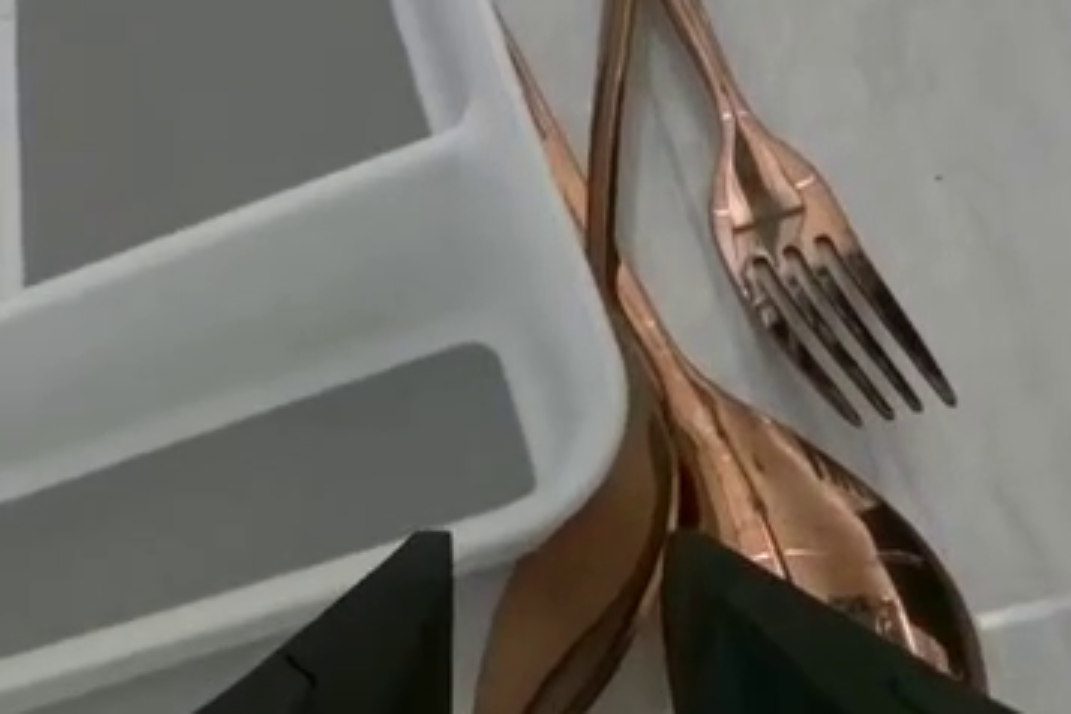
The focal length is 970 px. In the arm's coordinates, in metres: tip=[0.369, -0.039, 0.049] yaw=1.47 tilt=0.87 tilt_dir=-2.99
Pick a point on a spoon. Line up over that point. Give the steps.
Spoon: at (565, 640)
Going straight down, the gripper lands at: (596, 612)
Error right in the picture ≈ -0.005 m
Error up in the picture ≈ -0.003 m
Picture right, in the arm's axes = (cos(yaw), sin(yaw)) = (cos(1.47), sin(1.47)) = (0.101, 0.995)
Picture up, in the arm's axes = (-sin(yaw), cos(yaw)) = (-0.995, 0.101)
Move = error right × picture right + error up × picture up = -0.005 × (0.101, 0.995) + (-0.003) × (-0.995, 0.101) = (0.002, -0.005) m
New position = tip + move = (0.369, -0.039) + (0.002, -0.005) = (0.371, -0.044) m
Length of the move = √(0.002² + (-0.005)²) = 0.005 m
Already lined up (within 0.02 m)? 0.005 < 0.02, so yes
